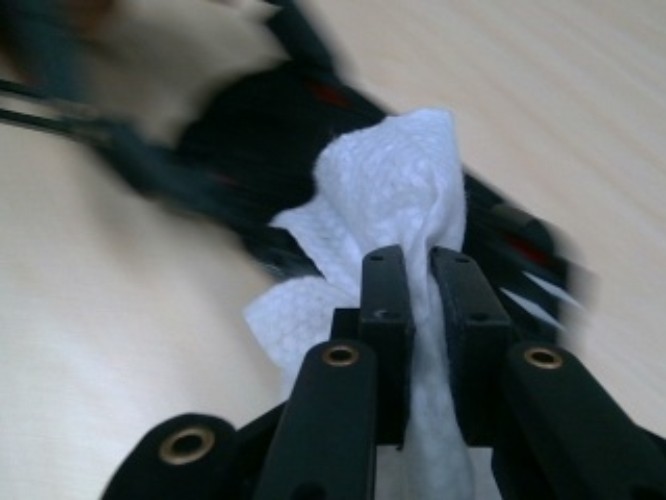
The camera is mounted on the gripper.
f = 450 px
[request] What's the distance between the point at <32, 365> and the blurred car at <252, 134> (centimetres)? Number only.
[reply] 9.8
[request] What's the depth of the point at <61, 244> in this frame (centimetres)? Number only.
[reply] 16.4
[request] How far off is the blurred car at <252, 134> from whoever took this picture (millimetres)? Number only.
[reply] 160
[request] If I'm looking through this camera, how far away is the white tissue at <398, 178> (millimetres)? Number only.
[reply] 90
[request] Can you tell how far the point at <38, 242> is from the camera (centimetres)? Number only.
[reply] 16.4
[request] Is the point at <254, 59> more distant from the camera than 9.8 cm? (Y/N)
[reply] Y
